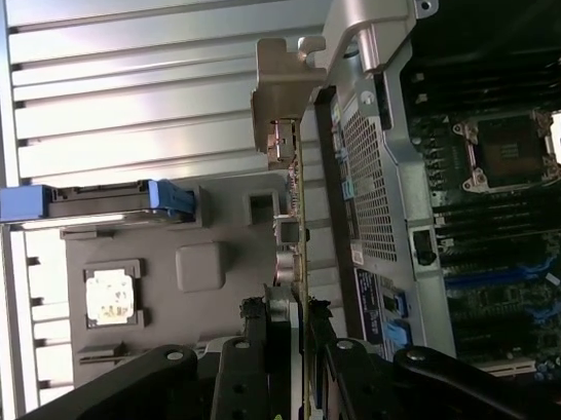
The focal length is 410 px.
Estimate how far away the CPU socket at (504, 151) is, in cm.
40.0
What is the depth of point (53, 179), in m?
0.406
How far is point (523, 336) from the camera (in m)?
0.371
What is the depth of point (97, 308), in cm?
37.3
